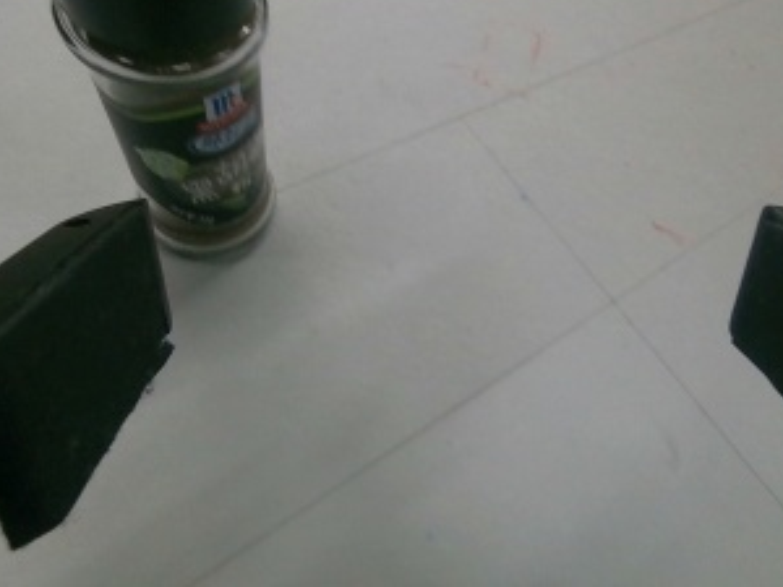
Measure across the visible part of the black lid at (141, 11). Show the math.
Physical size ≈ 3.4 cm
Endpoints: (66, 11), (251, 11)
Size in pixels = 251 - 66 = 185 px
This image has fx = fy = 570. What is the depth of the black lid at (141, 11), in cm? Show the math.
Distance from the camera = focal length · physical size / size in pixels = 570 · 3.4 / 185 = 10.5 cm
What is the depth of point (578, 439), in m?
0.17
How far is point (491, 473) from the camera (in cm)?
16.3
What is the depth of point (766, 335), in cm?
7.9
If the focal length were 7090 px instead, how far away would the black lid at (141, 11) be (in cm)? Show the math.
Distance from the camera = focal length · physical size / size in pixels = 7090 · 3.4 / 185 = 130.3 cm
